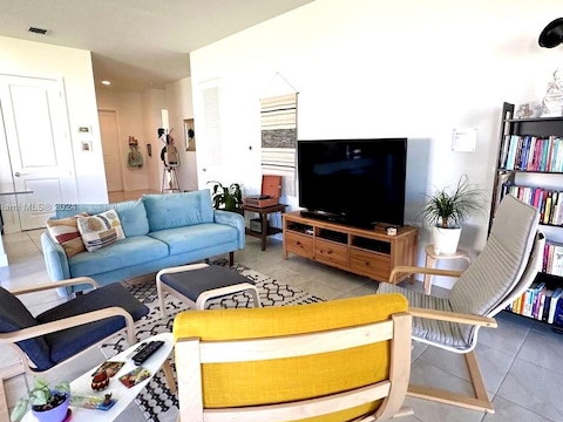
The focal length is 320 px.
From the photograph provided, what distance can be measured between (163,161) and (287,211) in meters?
4.77

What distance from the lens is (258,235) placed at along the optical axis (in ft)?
14.3

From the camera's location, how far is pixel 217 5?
12.0 feet

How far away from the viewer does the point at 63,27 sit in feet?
14.7

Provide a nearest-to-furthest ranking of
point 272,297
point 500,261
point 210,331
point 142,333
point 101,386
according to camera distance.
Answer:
point 210,331, point 101,386, point 500,261, point 142,333, point 272,297

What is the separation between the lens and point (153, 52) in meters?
5.48

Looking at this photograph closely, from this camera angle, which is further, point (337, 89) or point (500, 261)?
point (337, 89)

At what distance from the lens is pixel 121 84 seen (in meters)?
8.14

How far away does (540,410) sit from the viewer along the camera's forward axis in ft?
5.22

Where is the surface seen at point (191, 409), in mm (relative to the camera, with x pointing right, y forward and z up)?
(-202, 759, -454)

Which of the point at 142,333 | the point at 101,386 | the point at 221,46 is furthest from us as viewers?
the point at 221,46

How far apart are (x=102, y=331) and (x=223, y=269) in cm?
95

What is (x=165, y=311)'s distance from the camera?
269 cm

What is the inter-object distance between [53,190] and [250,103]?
3670 mm

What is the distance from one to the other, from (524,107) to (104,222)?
353 centimetres

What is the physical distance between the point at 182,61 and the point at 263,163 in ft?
9.75

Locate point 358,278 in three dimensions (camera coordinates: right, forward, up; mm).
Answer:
(787, 3249, -683)

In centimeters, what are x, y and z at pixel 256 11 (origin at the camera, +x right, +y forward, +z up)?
(-29, 382, 236)

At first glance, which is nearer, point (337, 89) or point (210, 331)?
point (210, 331)

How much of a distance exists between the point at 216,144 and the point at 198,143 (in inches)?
22.8

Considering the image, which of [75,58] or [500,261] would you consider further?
[75,58]

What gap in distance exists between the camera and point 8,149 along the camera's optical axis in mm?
5166

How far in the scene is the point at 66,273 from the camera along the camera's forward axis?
2.57 metres
